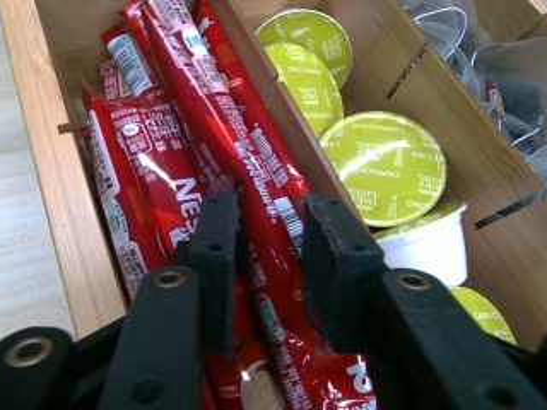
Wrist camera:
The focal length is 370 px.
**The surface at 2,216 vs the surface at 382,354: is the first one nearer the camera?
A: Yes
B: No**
B

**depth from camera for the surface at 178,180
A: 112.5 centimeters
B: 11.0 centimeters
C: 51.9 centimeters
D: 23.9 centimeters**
B

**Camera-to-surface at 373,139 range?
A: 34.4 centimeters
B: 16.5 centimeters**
B

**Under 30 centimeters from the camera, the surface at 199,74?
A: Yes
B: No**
A

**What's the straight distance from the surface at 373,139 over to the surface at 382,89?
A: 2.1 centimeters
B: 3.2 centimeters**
B

